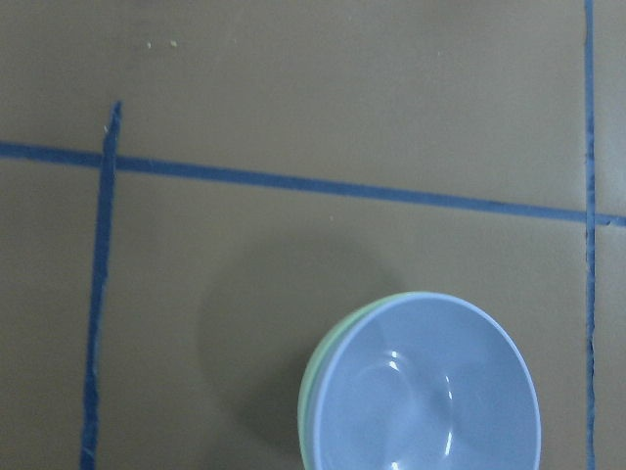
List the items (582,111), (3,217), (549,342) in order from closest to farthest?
(3,217) → (549,342) → (582,111)

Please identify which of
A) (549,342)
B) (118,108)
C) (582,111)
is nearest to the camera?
(118,108)

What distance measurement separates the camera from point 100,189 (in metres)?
0.295

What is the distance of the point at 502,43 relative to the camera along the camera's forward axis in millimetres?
391

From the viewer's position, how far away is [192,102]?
31.5 centimetres

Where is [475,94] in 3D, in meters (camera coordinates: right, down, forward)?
(0.135, -0.119, 0.380)

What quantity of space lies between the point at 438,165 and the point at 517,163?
0.077 m

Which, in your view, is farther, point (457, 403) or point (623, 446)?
point (623, 446)

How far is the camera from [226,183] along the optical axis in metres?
0.318

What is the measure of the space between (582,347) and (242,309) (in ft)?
0.970

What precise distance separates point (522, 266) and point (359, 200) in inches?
6.05

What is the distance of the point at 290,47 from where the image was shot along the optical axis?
0.338 metres

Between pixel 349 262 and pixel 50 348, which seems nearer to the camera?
pixel 50 348

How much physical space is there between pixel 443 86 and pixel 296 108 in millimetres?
127

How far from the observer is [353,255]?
339 millimetres

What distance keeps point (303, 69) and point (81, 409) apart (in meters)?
0.276

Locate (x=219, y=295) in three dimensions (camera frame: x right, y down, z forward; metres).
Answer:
(-0.064, 0.039, 0.310)

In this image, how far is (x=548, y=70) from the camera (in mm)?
404

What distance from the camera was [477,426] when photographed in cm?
31.3

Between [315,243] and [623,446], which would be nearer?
[315,243]

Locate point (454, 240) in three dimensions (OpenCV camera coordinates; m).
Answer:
(0.112, 0.002, 0.363)

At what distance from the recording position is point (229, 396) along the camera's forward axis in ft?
1.007

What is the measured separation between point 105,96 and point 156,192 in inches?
2.80
